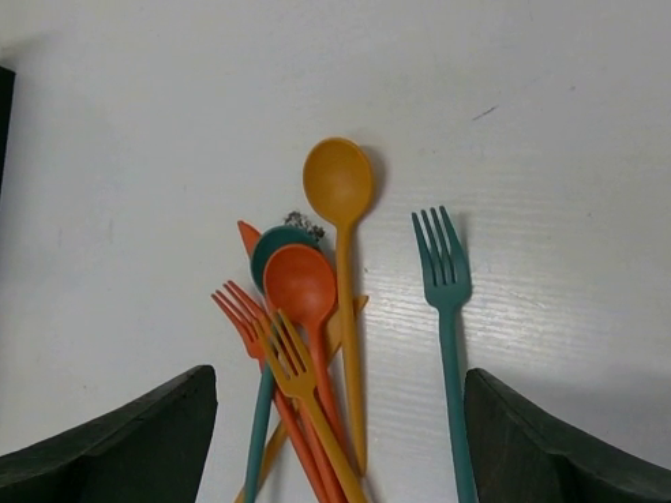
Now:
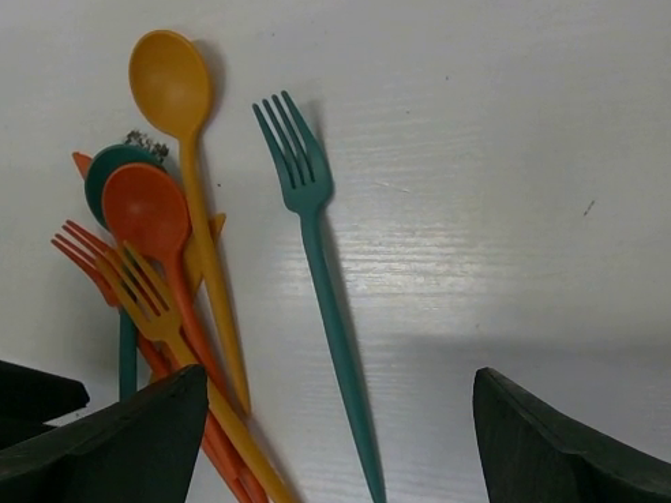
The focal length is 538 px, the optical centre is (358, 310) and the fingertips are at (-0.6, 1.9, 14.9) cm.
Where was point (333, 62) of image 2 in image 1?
[486, 183]
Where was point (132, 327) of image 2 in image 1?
[272, 381]
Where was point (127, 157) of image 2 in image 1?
[291, 238]
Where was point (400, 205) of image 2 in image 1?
[531, 316]
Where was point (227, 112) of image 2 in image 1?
[383, 209]
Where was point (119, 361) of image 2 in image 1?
[254, 410]
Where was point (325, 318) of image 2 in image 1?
[450, 404]
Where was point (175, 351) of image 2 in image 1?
[306, 407]
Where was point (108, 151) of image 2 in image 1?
[275, 231]
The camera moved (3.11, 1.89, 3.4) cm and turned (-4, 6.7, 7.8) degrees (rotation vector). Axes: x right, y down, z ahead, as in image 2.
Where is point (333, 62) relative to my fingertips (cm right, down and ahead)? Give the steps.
Same point in image 1: (486, 183)
Lens distortion: small
With the camera's turn undone = (486, 183) rotated by (4, -6.7, -7.8) degrees = (402, 133)
Parallax in y = 133 − 62 = 71 px
Pixels from centre = 133 − 310 = -177 px
Depth = (focal length × move down − pixels from centre × move ahead) / parallax = (538 × 1.89 − (-177) × 3.4) / 71 = (1016.82 − (-601.8)) / 71 = 1618.62 / 71 = 22.8 cm
Right of the camera ≈ -1.1 cm
Down from the camera ≈ -10.7 cm
Offset = (right, down, depth) − fingertips = (-1.1, -10.7, 22.8) − (-0.6, 1.9, 14.9) = (-0.5, -12.6, 7.9) cm
Between the fingers? no
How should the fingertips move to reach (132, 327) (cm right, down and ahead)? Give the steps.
Same point in image 1: (272, 381)
Lens distortion: small
With the camera's turn undone = (272, 381) rotated by (4, -6.7, -7.8) degrees = (215, 360)
Parallax in x = 215 − 132 = 83 px
Pixels from centre = 215 − 358 = -143 px
Depth = (focal length × move right − pixels from centre × move ahead) / parallax = (538 × 3.11 − (-143) × 3.4) / 83 = (1673.18 − (-486.2)) / 83 = 2159.38 / 83 = 26.0 cm
Right of the camera = (x − centre x) × depth / focal length = (132 − 358) × 26.0 / 538 = -10.9 cm
Down from the camera = (y − centre y) × depth / focal length = (327 − 310) × 26.0 / 538 = 0.8 cm
Offset = (right, down, depth) − fingertips = (-10.9, 0.8, 26.0) − (-0.6, 1.9, 14.9) = (-10.3, -1.1, 11.1) cm
Between the fingers? no
